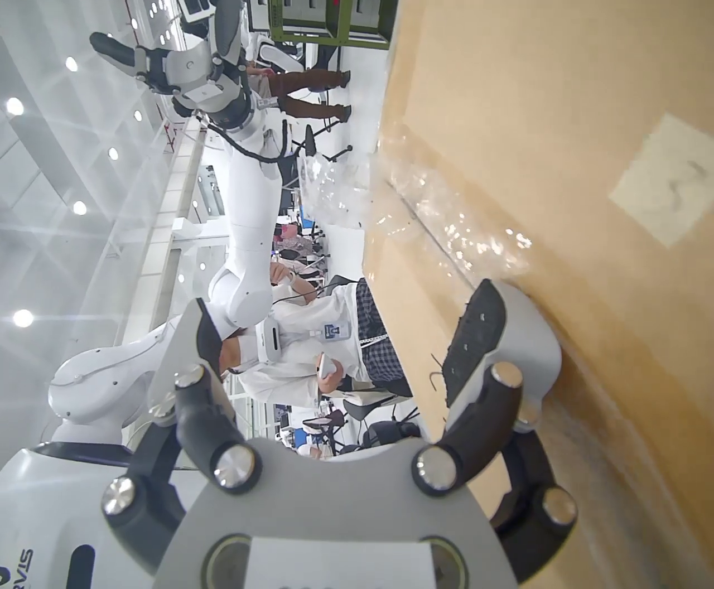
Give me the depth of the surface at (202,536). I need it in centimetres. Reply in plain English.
Measured from the camera, the surface at (202,536) is 5 centimeters away.
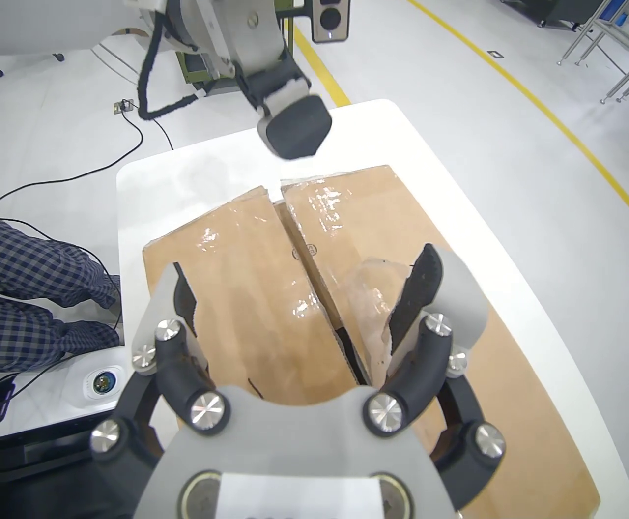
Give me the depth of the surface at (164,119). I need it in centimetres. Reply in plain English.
Measured from the camera, the surface at (164,119) is 128 centimeters away.
